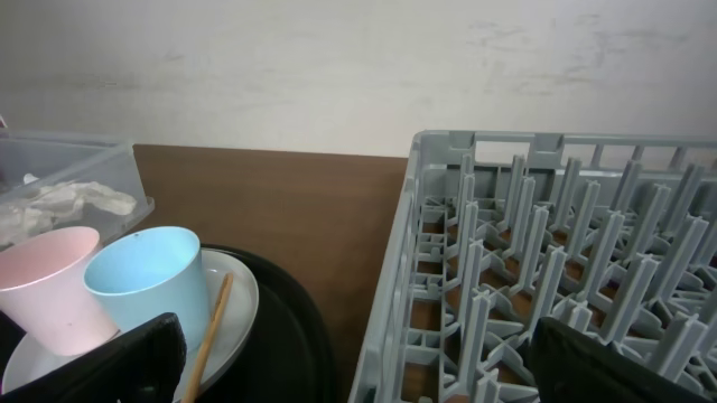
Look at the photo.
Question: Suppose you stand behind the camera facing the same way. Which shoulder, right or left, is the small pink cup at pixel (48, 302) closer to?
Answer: Left

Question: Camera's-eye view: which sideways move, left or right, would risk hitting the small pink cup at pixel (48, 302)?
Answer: Left

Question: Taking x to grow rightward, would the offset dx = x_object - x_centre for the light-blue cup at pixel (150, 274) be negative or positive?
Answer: Negative

